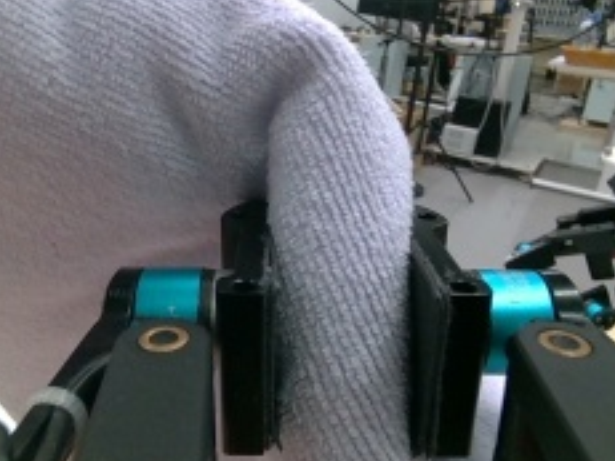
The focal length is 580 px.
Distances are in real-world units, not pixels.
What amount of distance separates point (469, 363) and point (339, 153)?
0.113 feet

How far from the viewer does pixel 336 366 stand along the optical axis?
0.08 m

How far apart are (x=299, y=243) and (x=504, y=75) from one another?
3757 mm

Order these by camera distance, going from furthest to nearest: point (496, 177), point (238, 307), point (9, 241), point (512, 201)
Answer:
point (496, 177), point (512, 201), point (9, 241), point (238, 307)

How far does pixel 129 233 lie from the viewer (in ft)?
0.31

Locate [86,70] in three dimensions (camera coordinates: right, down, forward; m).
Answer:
(-0.034, -0.024, 0.086)

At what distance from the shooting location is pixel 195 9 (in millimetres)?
89

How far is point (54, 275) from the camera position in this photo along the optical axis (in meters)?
0.10

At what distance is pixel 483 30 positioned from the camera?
4.00 meters

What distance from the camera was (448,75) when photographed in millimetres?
3894

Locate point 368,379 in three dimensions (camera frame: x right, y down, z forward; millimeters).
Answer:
(8, 20, 79)

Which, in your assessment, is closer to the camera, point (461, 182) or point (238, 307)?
point (238, 307)

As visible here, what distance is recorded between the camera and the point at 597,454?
0.06 meters

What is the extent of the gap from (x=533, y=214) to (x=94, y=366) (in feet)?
9.93

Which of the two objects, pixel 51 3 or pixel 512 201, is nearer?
pixel 51 3

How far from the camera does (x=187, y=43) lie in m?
0.09

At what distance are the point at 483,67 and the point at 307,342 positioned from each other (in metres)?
3.81

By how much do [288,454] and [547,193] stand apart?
340.9 centimetres

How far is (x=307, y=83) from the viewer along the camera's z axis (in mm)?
88

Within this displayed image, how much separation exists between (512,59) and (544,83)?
4.900 ft

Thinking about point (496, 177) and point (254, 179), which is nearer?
point (254, 179)

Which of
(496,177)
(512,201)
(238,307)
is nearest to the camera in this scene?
(238,307)

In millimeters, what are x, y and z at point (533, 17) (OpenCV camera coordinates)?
(1354, -1282, 3530)
